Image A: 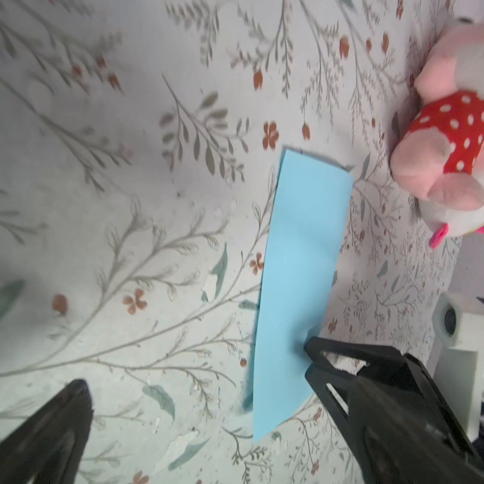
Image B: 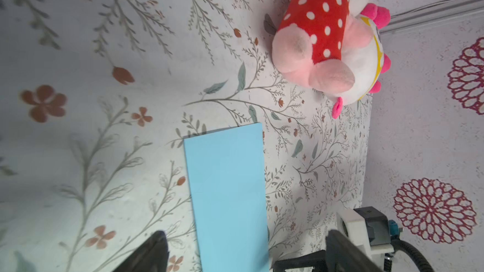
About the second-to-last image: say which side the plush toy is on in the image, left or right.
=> Right
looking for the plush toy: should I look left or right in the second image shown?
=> Right
